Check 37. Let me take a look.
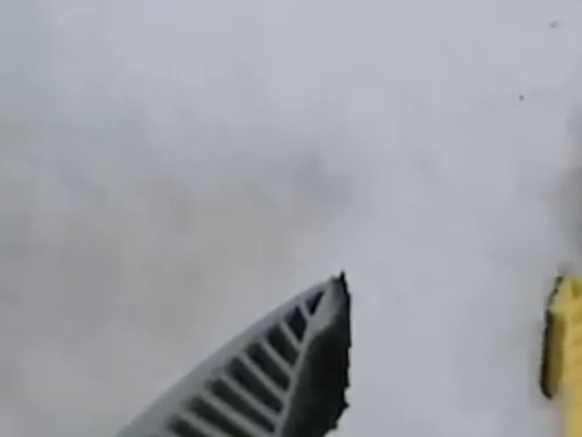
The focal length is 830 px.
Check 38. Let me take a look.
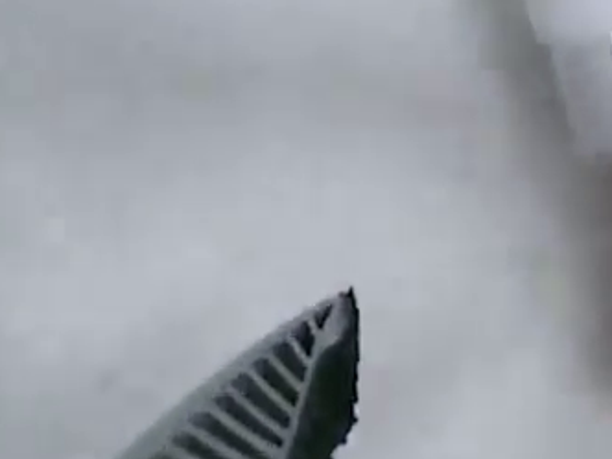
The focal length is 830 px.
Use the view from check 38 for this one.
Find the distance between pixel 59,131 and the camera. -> 188 millimeters
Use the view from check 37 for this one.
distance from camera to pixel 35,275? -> 207 millimeters
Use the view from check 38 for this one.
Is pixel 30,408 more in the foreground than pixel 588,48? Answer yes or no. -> No
